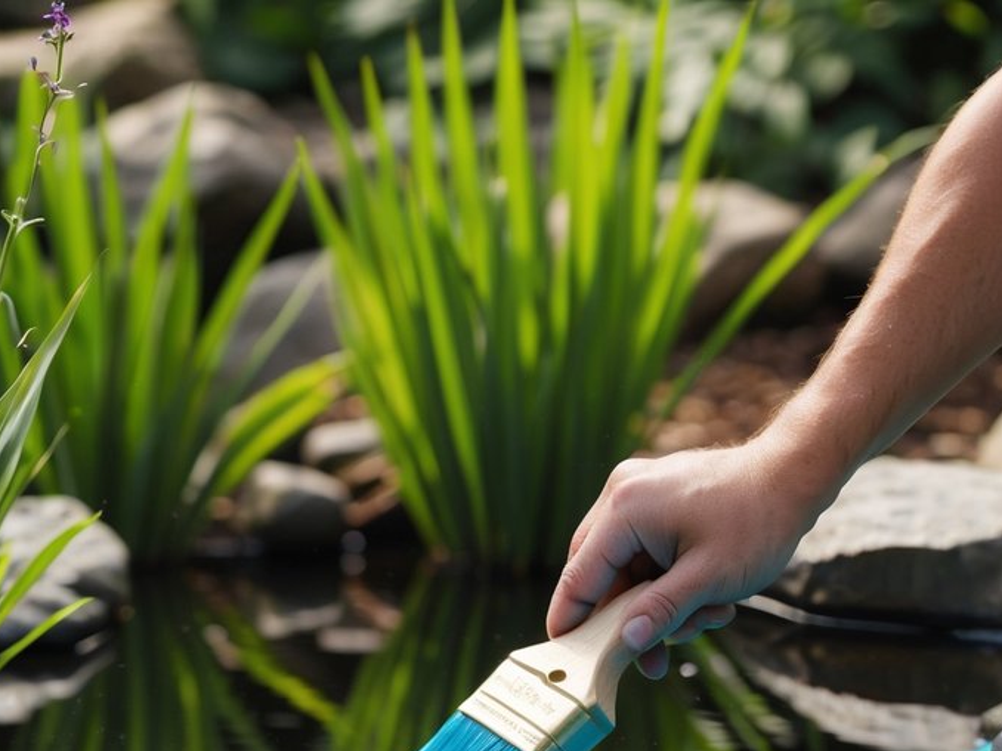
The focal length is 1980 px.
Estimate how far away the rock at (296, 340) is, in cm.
446.1
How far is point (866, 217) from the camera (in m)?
4.945
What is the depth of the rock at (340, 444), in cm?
410.9
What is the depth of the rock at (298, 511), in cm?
386.7
